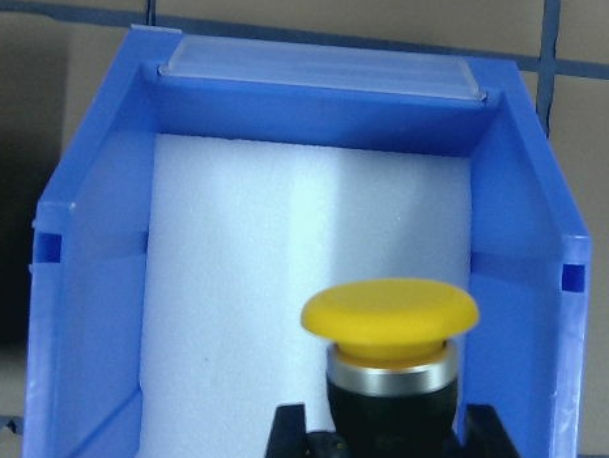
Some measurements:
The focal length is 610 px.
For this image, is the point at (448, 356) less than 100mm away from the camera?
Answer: No
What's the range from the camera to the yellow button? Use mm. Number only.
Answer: 142
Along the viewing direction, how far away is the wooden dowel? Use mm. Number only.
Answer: Not in frame
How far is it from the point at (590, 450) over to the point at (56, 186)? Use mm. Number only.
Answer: 333
